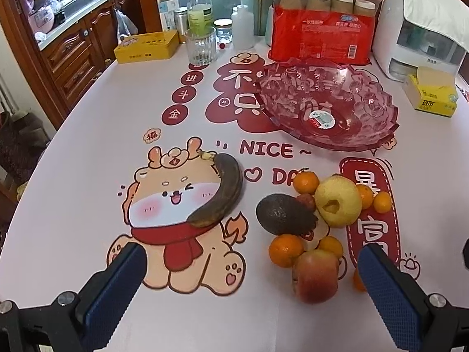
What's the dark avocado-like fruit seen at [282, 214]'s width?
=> 0.051 m.
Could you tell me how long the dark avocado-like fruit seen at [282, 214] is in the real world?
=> 0.081 m.
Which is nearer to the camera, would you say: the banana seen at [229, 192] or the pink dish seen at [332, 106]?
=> The banana.
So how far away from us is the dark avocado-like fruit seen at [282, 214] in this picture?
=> 0.321 m.
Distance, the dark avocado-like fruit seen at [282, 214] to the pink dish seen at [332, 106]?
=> 0.307 m.
